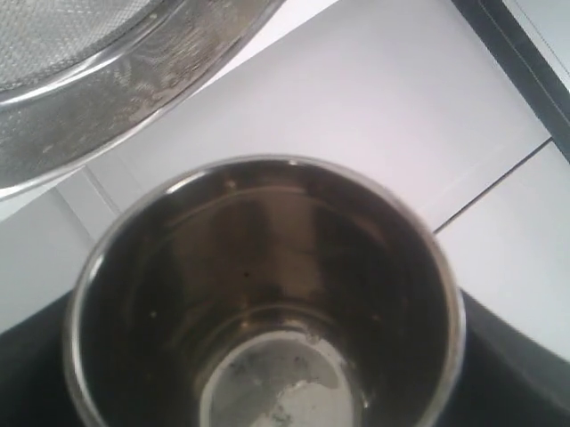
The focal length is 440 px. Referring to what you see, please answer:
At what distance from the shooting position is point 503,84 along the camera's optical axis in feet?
3.236

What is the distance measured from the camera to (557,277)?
0.940 metres

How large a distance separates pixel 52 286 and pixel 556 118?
1.079 m

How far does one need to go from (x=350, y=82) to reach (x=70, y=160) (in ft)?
2.654

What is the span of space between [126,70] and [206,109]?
0.664 meters

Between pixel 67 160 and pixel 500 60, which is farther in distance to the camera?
pixel 500 60

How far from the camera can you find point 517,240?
0.947 m

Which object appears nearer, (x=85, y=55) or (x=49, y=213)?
(x=85, y=55)

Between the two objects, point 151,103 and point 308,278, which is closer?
point 308,278

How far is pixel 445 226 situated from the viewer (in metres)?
0.939

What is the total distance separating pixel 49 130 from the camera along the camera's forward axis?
0.206m

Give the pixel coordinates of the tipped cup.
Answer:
[266,232]

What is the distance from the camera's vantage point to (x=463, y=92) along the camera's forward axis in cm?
97.6

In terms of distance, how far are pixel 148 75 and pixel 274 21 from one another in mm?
207

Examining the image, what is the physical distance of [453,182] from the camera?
951 millimetres

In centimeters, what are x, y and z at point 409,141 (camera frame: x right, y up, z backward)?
(27.0, 11.5, -94.9)

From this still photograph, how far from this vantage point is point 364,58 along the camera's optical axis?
0.954 metres

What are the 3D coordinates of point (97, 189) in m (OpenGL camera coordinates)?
(-0.349, 0.012, -0.828)
